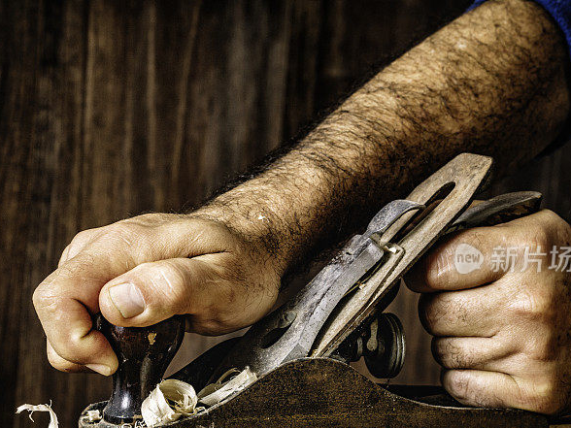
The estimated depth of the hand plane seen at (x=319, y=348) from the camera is 17 inches.
